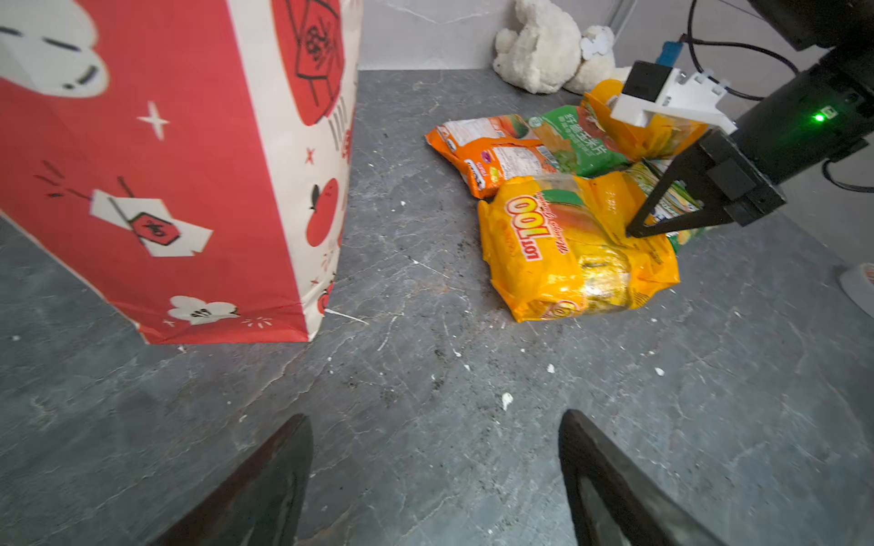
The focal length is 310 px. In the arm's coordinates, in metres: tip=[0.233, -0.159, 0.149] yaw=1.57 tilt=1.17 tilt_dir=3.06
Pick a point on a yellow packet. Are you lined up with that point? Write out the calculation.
Yellow packet: pixel (566, 262)
Going straight down, the gripper lands at: (397, 487)
Offset right in the picture ≈ 0.131 m
Offset up in the picture ≈ 0.145 m
Picture right, in the arm's axes = (cos(yaw), sin(yaw)) = (cos(1.57), sin(1.57)) = (0.001, 1.000)
Picture up, in the arm's axes = (-sin(yaw), cos(yaw)) = (-1.000, 0.001)
Move = offset right × picture right + offset up × picture up = 0.131 × (0.001, 1.000) + 0.145 × (-1.000, 0.001) = (-0.145, 0.131) m
Goal = tip + move = (0.233, -0.159) + (-0.145, 0.131) = (0.088, -0.028) m
Length of the move = √((-0.145)² + 0.131²) = 0.195 m
Lined up (within 0.02 m)? 0.195 ≥ 0.02, so no
